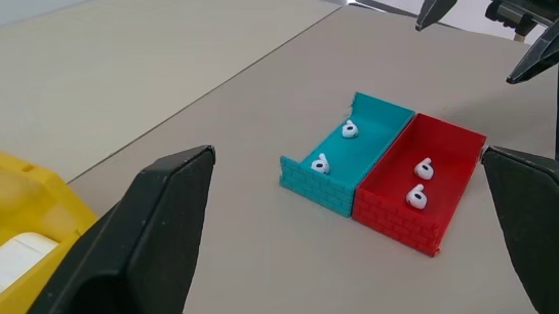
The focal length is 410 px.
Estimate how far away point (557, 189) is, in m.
0.074
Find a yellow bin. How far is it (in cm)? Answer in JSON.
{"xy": [18, 182], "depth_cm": 24.8}
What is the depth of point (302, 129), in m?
0.426
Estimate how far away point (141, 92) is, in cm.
47.1
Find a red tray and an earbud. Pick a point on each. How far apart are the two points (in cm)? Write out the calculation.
Red tray: at (454, 148), depth ≈ 39.3 cm
Earbud: at (320, 164), depth ≈ 36.3 cm
Offset across the image ≈ 13.2 cm
Depth offset = 39.3 - 36.3 = 3.0 cm
Distance = sqrt(offset across the image^2 + depth offset^2) = sqrt(13.2^2 + 3.0^2) = 13.5 cm
